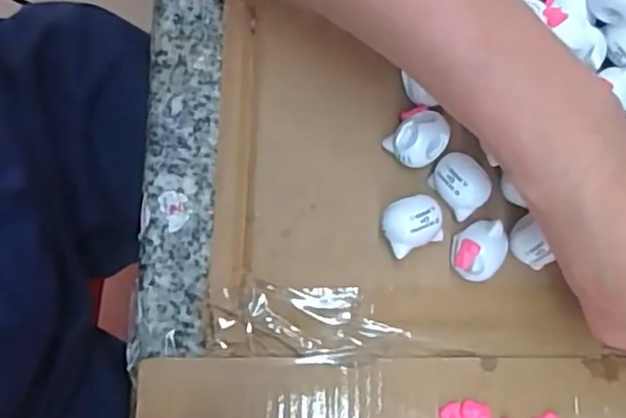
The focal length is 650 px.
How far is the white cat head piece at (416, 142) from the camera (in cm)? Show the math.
Edges: (398, 161), (443, 116)
Real size ≈ 2.7 cm
Size in pixels = √((443 - 398)² + (161 - 116)²) = 64 px
Depth = focal length × real size / size in pixels = 650 × 2.7 / 64 = 27.4 cm
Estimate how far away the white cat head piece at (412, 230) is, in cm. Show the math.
Edges: (384, 236), (441, 209)
Real size ≈ 2.6 cm
Size in pixels = √((441 - 384)² + (236 - 209)²) = 63 px
Depth = focal length × real size / size in pixels = 650 × 2.6 / 63 = 26.8 cm
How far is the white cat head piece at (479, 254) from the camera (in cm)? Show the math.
Edges: (479, 220), (478, 282)
Real size ≈ 2.6 cm
Size in pixels = √((479 - 478)² + (282 - 220)²) = 62 px
Depth = focal length × real size / size in pixels = 650 × 2.6 / 62 = 27.3 cm
